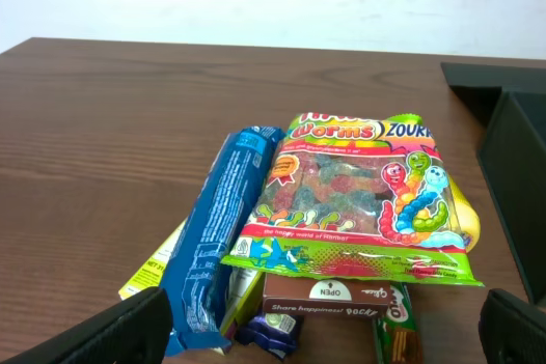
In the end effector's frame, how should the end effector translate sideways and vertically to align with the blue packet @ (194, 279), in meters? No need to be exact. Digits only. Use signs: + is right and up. (-0.07, -0.05)
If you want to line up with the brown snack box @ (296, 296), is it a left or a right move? left
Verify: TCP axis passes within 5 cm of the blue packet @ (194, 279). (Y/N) N
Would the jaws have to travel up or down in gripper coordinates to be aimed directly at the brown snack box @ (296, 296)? down
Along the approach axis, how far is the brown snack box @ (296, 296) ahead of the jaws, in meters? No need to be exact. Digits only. 0.07
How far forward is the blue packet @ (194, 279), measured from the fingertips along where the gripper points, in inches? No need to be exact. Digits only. 3
